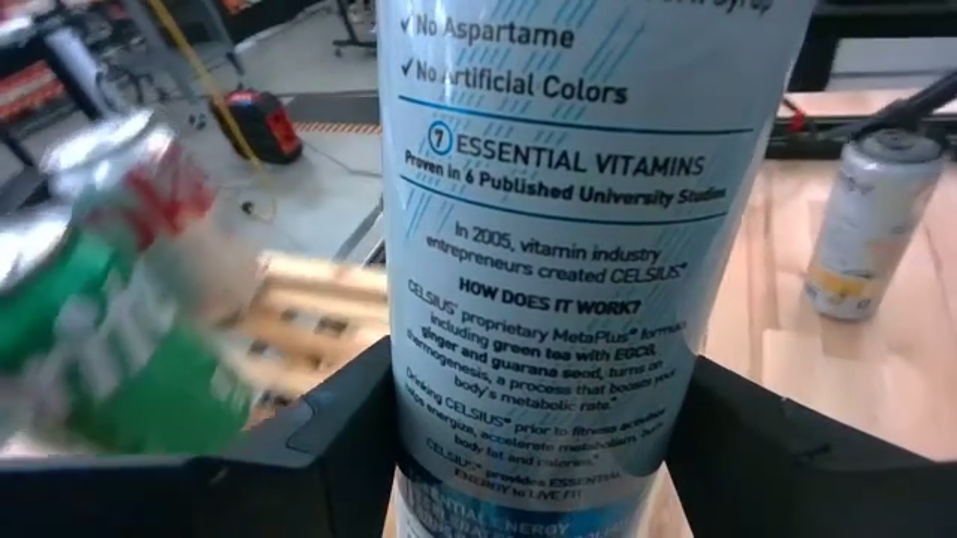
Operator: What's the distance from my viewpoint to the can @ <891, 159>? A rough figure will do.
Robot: That's 0.32 m.
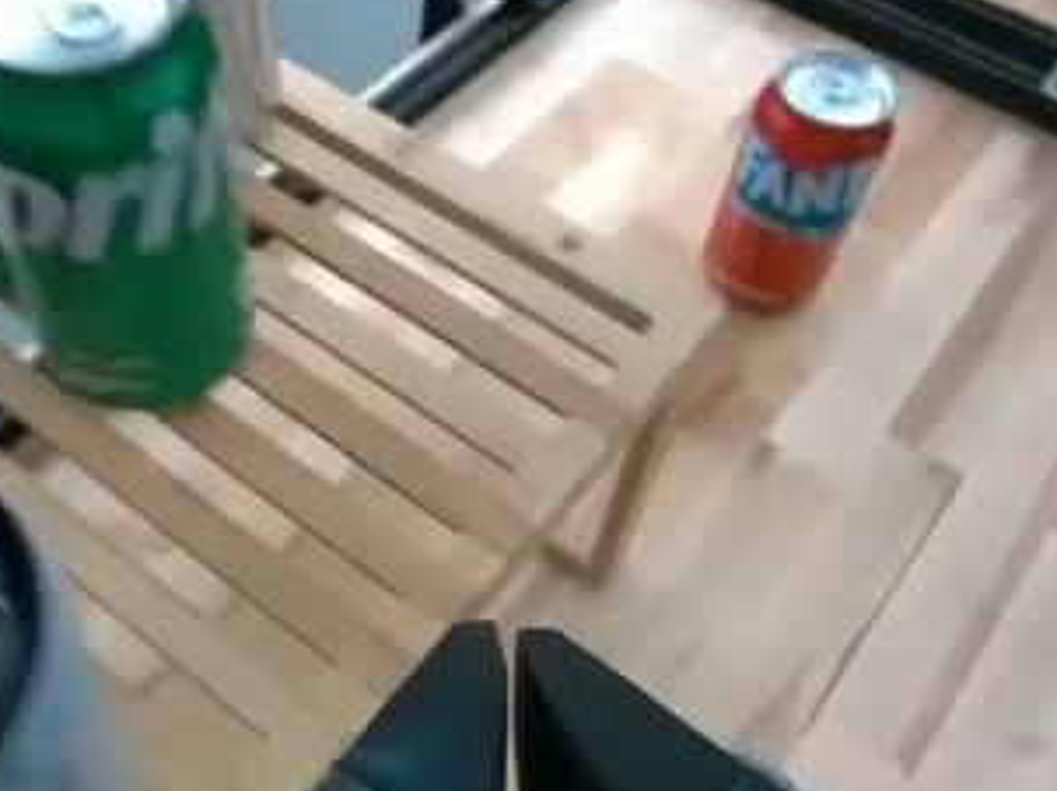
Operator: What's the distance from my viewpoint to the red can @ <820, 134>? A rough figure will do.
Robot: That's 0.50 m.
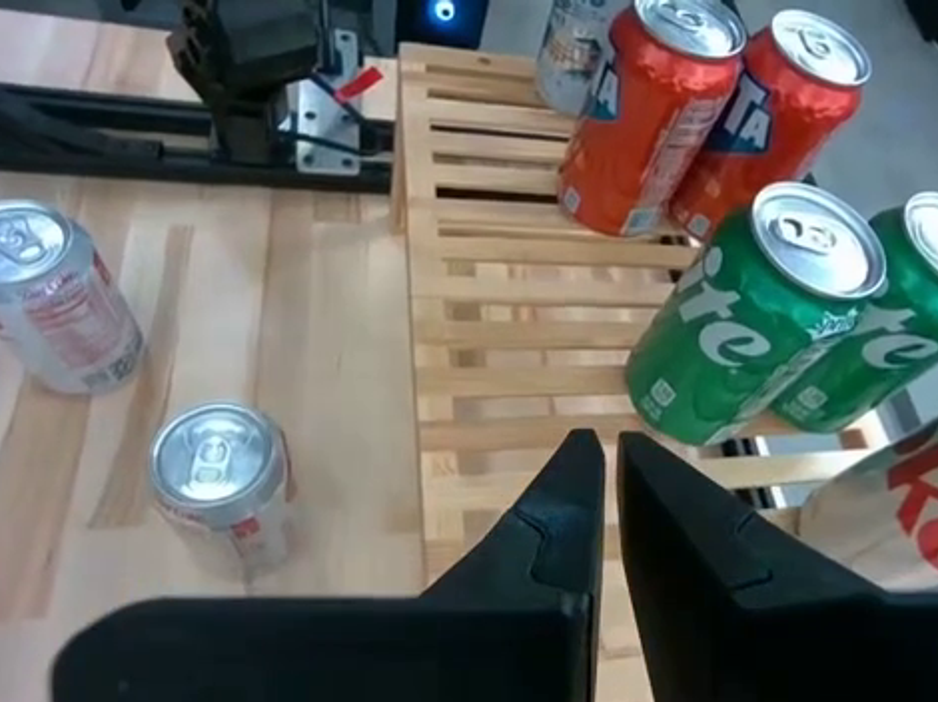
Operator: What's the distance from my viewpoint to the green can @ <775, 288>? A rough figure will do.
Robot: That's 0.22 m.
